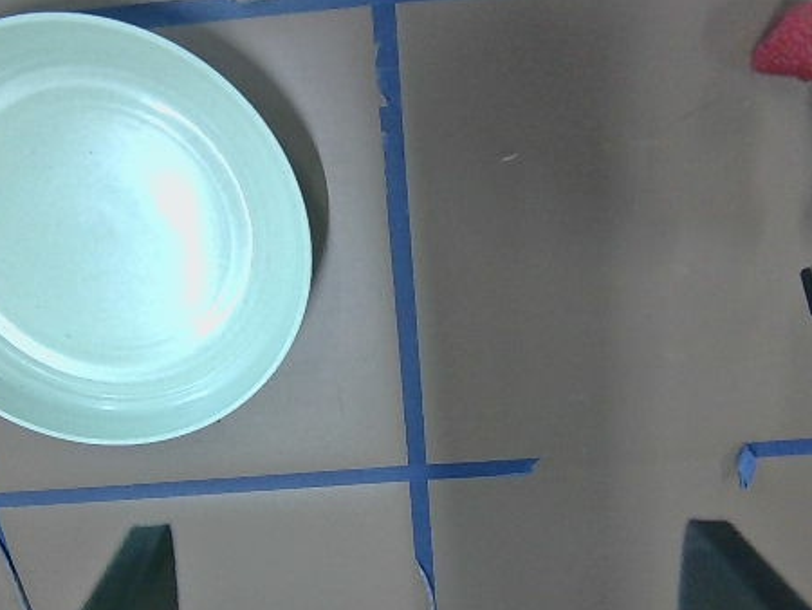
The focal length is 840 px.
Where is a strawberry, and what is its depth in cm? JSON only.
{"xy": [807, 46], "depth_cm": 32.3}
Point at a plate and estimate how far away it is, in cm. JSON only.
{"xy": [85, 221], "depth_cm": 38.2}
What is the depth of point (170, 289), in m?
0.394
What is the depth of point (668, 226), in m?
0.382
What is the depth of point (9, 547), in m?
0.471
